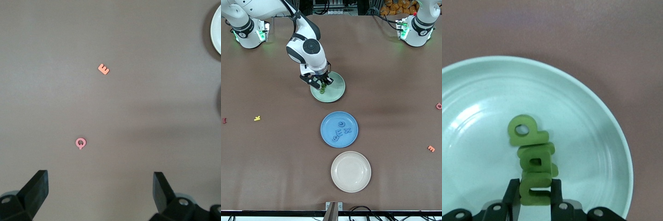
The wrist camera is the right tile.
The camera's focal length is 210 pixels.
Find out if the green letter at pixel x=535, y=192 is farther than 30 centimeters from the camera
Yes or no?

no

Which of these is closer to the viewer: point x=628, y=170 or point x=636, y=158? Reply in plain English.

I'd say point x=628, y=170.

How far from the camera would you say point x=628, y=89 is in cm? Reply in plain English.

I'd estimate 17.0 centimeters.

